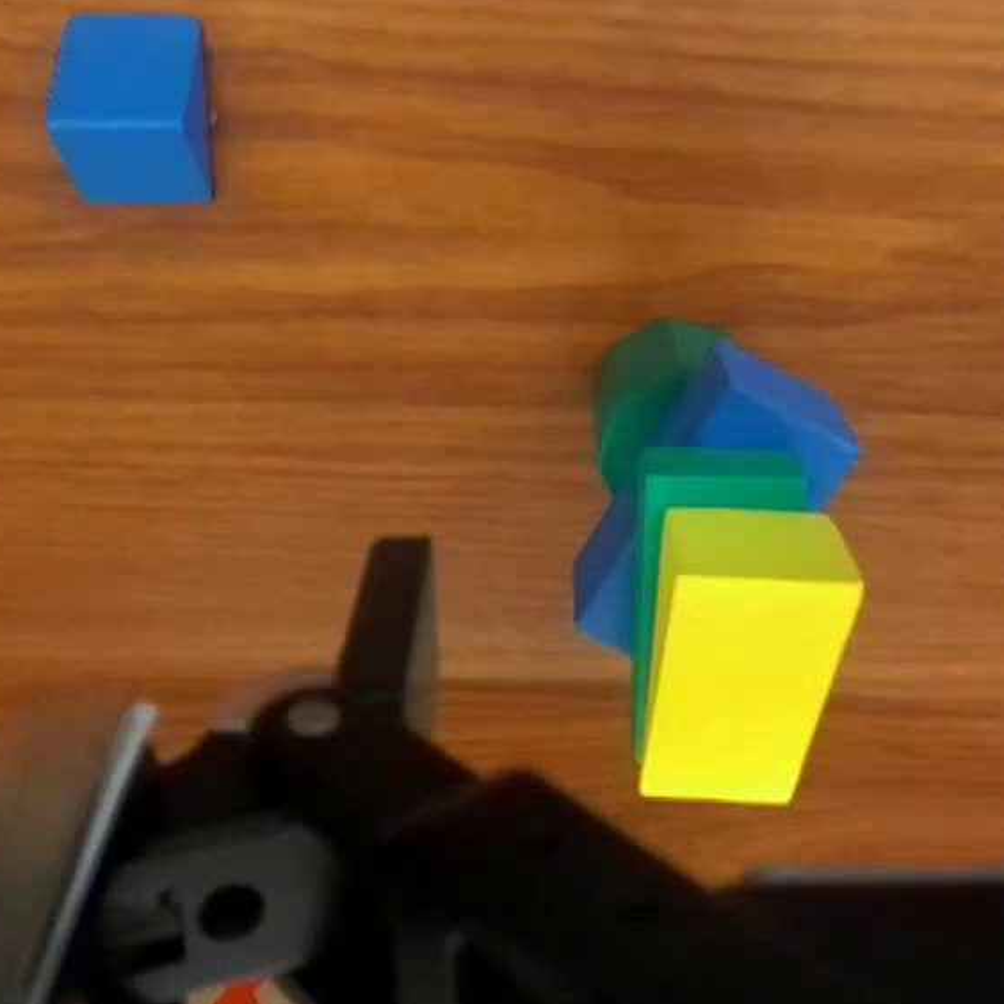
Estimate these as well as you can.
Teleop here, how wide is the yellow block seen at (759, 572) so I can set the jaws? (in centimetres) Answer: I'd say 3.2 cm.
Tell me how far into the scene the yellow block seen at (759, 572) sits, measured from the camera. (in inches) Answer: Somewhere near 8.6 in.
